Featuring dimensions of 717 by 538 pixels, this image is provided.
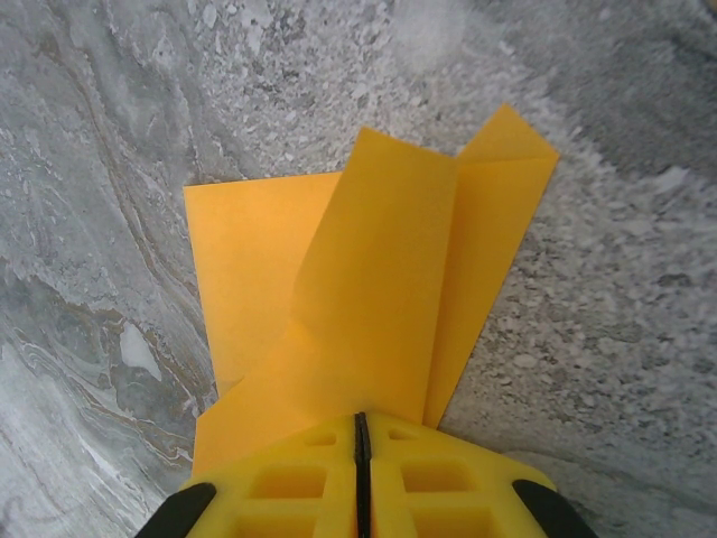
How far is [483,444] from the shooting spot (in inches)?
3.13

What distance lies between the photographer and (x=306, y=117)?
8.1 cm

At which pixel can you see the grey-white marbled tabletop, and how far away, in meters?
(112, 112), 0.113 meters

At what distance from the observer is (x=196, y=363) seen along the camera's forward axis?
12.3 cm

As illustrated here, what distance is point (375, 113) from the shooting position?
0.241ft

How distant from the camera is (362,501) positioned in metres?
0.069

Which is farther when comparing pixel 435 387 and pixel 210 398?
pixel 210 398

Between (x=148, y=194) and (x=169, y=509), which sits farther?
(x=148, y=194)

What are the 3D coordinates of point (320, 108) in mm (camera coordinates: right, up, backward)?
(-7, 29, -79)

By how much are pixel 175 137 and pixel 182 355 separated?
61 mm

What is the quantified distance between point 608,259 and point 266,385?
0.255 feet

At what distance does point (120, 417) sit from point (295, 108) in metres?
0.140

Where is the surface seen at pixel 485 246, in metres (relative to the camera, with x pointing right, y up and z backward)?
(0.020, 0.004, -0.069)

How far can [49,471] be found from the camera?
0.226 m

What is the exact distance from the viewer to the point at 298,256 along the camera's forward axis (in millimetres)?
89

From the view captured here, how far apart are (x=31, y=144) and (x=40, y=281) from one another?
0.180ft

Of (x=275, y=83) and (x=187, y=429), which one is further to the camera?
(x=187, y=429)

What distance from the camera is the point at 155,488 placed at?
0.162 metres
